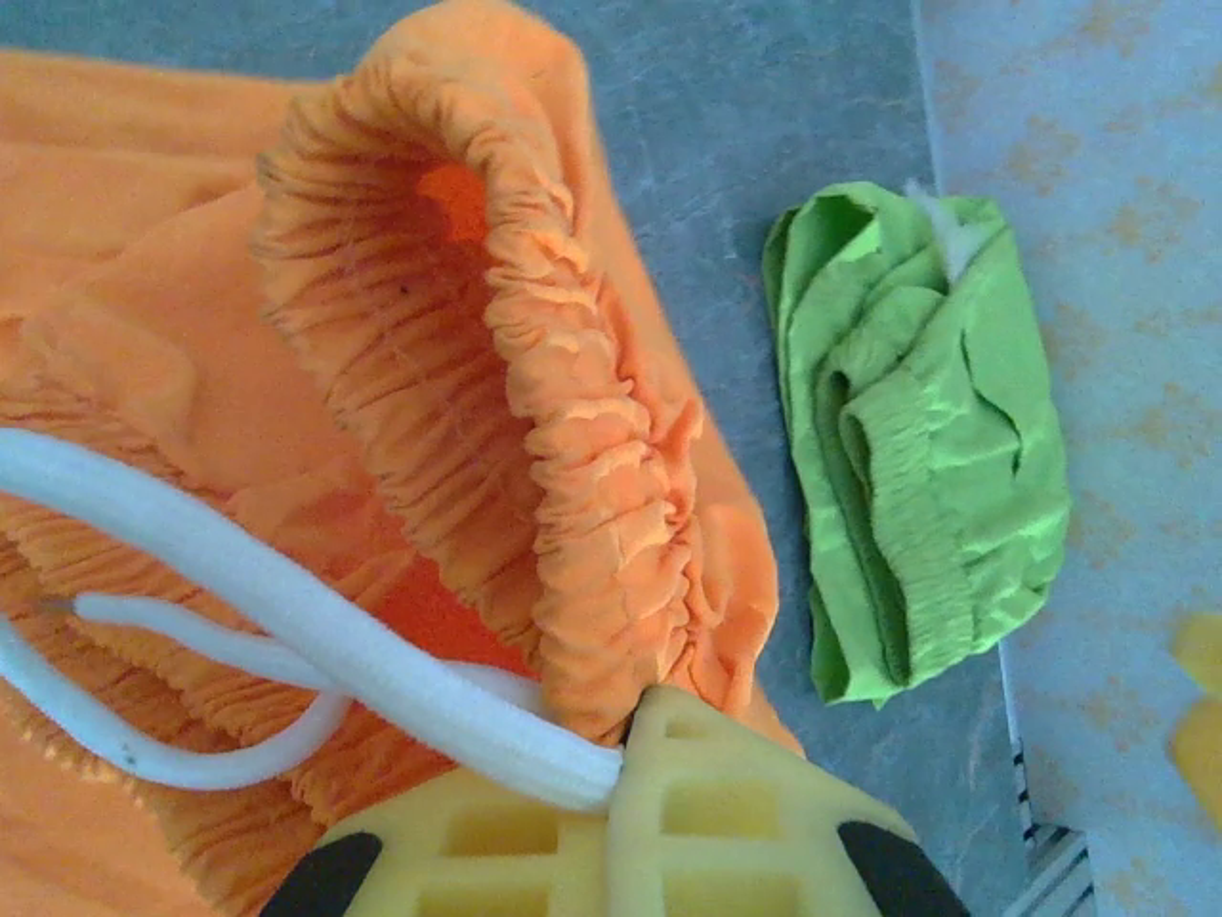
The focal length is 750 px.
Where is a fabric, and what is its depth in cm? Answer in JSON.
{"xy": [913, 373], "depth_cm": 40.9}
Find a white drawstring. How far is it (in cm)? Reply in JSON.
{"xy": [461, 707], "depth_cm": 6.8}
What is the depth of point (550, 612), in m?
0.085
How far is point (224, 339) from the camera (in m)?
0.220
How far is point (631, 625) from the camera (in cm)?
8.7
